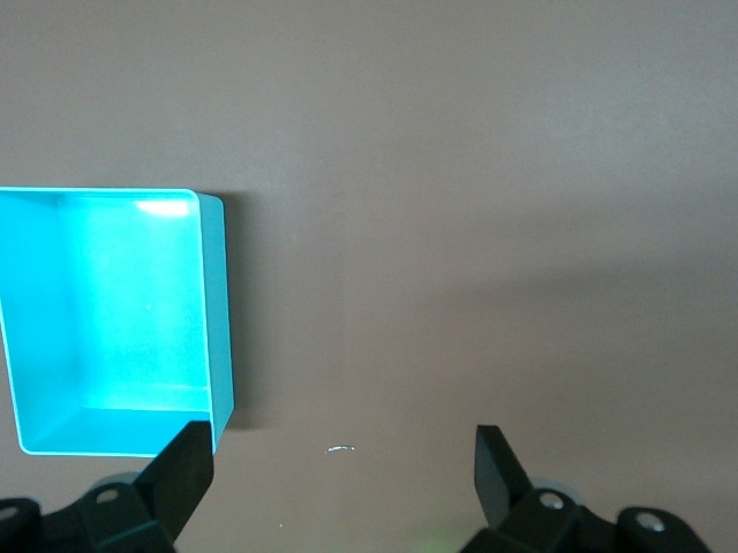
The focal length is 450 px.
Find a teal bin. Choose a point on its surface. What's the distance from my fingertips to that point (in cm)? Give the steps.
Where the fingertips would meet: at (344, 450), depth: about 16.4 cm
Teal bin: at (117, 336), depth: about 61.6 cm
Ahead = object depth - fingertip depth = 61.6 - 16.4 = 45.2 cm
Right of the fingertips: about -34.4 cm
Down from the fingertips: about 1.5 cm
Straight-line distance = sqrt(ahead^2 + right^2 + down^2) = sqrt(45.2^2 + (-34.4)^2 + 1.5^2) = 56.8 cm
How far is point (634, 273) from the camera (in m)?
0.581
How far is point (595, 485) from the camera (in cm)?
64.6
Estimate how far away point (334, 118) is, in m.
0.549
